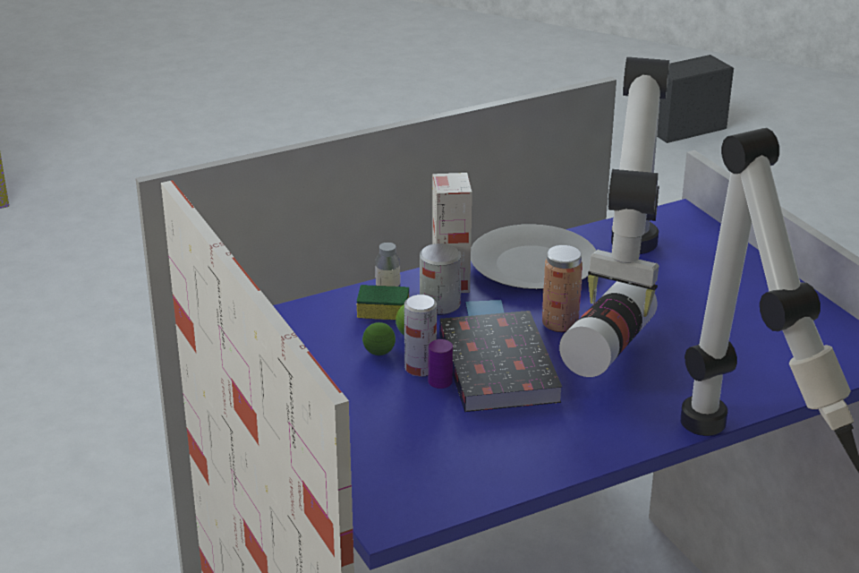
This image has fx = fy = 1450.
Q1. Range to the plate at pixel 523,252?
A1. It's 9.1 feet away.

Q2. Range to the bottle at pixel 387,266?
A2. It's 8.6 feet away.

Q3. Range to the box at pixel 454,218?
A3. It's 8.5 feet away.

Q4. Range to the tile at pixel 484,307?
A4. It's 8.6 feet away.

